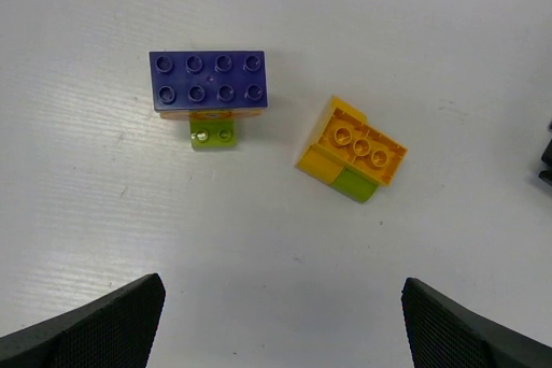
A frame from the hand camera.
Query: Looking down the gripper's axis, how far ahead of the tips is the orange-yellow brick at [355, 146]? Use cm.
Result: 16.7cm
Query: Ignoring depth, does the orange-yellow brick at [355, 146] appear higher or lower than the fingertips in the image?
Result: higher
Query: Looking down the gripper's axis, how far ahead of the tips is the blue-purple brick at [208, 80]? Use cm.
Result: 13.1cm
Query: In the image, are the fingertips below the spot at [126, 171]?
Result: yes
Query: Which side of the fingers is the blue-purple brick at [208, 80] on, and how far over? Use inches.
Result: 1.8in left
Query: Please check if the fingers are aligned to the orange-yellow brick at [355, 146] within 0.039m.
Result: no
